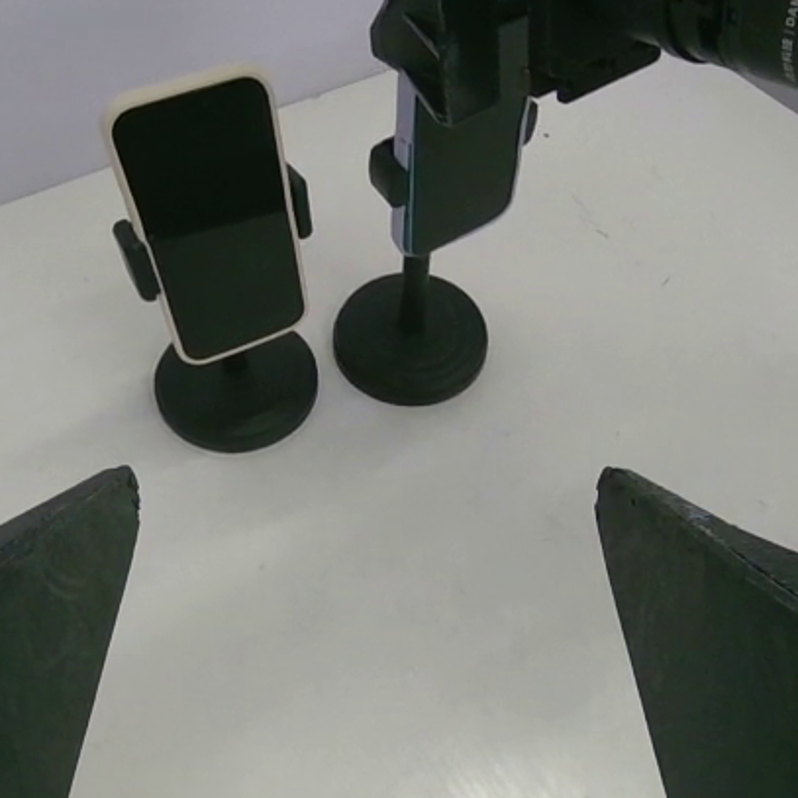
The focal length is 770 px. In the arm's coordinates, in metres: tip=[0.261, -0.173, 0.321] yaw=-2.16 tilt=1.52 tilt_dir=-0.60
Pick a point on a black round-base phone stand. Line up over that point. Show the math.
Black round-base phone stand: pixel (412, 334)
Spot straight below the gripper: (352, 783)
Offset right in the image ≈ 0.039 m
Offset up in the image ≈ 0.287 m
Image right, in the arm's axes = (cos(yaw), sin(yaw)) = (cos(-2.16), sin(-2.16)) = (-0.556, -0.831)
Image up, in the arm's axes = (-sin(yaw), cos(yaw)) = (0.831, -0.556)
Move = offset right × image right + offset up × image up = 0.039 × (-0.556, -0.831) + 0.287 × (0.831, -0.556) = (0.217, -0.192) m
Target = tip + move = (0.261, -0.173) + (0.217, -0.192) = (0.478, -0.365) m
Length of the move = √(0.217² + (-0.192)²) = 0.290 m
Lined up before moving (within 0.02 m)? 0.290 ≥ 0.02, so no
